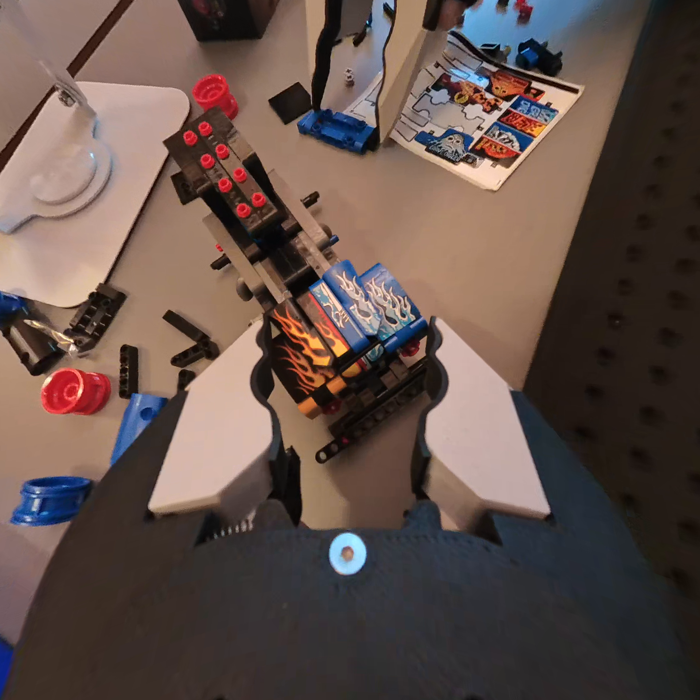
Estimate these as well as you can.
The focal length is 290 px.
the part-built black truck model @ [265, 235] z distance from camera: 13.3 cm
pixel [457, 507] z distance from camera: 6.5 cm
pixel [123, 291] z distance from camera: 23.1 cm
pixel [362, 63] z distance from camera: 25.6 cm
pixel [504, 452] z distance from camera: 7.1 cm
